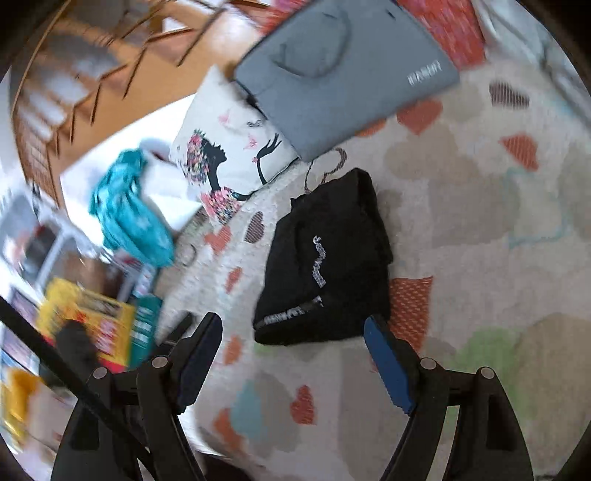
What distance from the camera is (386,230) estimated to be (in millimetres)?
240

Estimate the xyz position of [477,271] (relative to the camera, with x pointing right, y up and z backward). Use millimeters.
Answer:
(160, -15, -147)

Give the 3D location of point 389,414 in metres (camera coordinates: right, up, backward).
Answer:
(0.081, -0.134, -0.143)

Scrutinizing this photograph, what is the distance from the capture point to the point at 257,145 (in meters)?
0.463

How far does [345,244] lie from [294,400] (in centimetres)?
18.0

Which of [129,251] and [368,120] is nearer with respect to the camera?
[368,120]

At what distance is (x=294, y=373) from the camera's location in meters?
0.239

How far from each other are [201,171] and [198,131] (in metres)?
0.113

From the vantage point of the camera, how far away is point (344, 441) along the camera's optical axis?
15.2 centimetres

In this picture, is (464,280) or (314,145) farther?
(314,145)

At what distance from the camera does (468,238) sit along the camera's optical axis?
0.543 ft

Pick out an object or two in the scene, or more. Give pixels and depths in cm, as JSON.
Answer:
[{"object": "white cushion", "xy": [236, 159], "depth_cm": 49.3}, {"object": "grey case", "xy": [344, 74], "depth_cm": 30.7}, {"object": "pale rug", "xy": [480, 222], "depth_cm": 16.0}]

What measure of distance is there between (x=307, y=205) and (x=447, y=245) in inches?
6.66

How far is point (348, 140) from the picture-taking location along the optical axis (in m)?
0.382

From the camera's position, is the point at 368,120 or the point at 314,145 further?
the point at 314,145

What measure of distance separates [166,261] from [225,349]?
0.535 metres

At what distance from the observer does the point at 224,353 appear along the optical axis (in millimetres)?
370

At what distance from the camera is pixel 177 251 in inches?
29.89
